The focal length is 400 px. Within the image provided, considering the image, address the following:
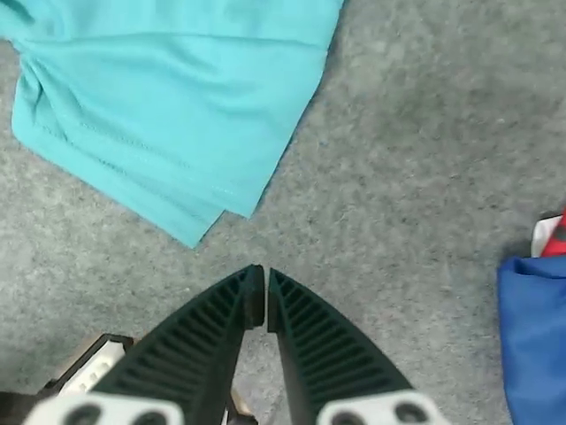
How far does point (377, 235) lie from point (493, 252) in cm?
7.5

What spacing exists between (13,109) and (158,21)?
88 mm

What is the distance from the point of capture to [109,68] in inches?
7.85

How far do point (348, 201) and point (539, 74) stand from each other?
11.9cm

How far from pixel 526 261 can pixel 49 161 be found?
0.269 m

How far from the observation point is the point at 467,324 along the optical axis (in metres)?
0.264

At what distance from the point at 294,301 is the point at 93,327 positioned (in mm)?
186

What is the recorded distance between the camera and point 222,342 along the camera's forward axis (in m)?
0.097

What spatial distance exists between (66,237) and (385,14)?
0.210m

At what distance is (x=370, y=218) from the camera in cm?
23.4

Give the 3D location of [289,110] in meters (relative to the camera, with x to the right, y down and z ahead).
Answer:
(-0.001, -0.054, 0.210)

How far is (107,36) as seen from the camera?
0.637 feet

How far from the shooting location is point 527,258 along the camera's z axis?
0.752ft

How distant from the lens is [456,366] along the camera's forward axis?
27.4 centimetres

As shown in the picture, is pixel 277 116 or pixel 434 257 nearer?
pixel 277 116

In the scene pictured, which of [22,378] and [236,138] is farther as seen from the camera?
[22,378]

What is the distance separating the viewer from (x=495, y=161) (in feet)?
0.741

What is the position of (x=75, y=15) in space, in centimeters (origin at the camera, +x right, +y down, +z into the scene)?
(-10.3, -9.4, 19.0)

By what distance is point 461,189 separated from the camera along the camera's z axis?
0.231m

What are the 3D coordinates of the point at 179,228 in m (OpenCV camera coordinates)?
(-0.064, 0.009, 0.229)

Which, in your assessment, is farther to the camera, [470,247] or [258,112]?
[470,247]
